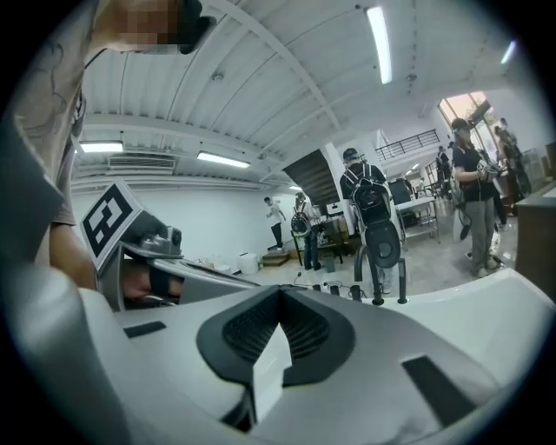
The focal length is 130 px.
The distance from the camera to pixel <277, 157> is 3.22m.
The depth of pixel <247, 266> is 3.24m.
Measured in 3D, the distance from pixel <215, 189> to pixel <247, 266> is 2.30m.
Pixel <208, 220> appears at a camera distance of 3.18m.
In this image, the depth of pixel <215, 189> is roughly 3.48m.
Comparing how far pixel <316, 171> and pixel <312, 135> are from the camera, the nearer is pixel <312, 135>.
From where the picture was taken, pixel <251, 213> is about 4.28m away.
